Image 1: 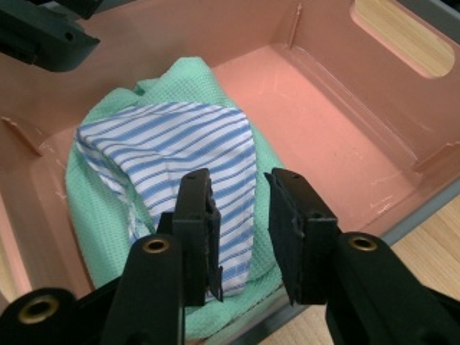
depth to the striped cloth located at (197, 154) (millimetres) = 200
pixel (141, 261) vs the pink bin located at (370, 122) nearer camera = pixel (141, 261)
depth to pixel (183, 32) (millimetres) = 227
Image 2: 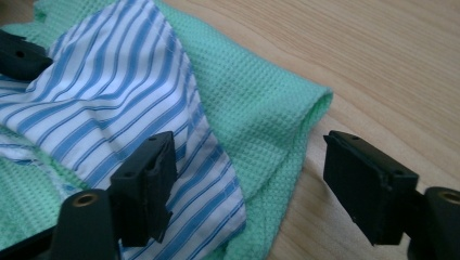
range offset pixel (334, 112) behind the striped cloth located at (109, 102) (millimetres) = 27
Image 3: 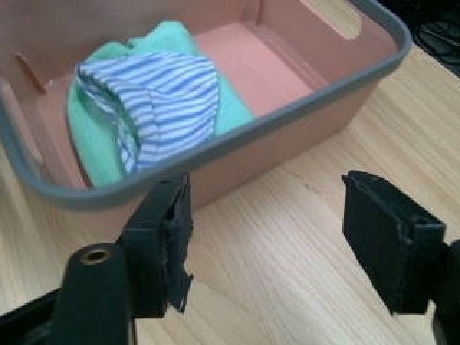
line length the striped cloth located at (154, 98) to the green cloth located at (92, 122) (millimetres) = 57
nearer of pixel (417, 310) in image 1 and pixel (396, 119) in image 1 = pixel (417, 310) in image 1
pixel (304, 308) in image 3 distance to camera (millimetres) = 206
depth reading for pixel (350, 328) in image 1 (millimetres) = 65
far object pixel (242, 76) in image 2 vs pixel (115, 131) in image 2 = pixel (242, 76) in image 2
